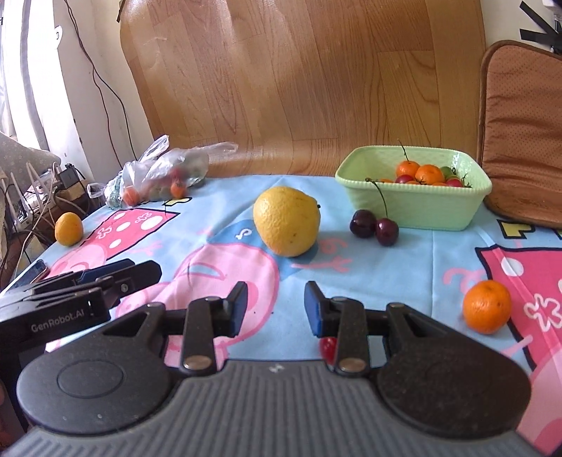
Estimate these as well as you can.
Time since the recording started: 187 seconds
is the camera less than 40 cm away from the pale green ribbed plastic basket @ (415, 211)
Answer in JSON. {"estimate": true}
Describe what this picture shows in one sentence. A black gripper reaches over a table with a blue and pink patterned tablecloth, where there are a large yellow fruit, some smaller fruits, a clear plastic bag and a pale green container of fruit.
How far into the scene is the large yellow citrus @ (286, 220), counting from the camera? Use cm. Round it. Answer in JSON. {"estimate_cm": 22}
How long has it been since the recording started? It has been 187 seconds since the recording started.
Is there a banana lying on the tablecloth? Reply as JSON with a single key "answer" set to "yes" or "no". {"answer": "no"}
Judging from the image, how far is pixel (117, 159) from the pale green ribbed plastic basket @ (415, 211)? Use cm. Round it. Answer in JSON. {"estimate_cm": 81}
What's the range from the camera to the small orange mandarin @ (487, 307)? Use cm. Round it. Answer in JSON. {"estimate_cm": 12}
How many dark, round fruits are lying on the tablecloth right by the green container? Two dark fruits
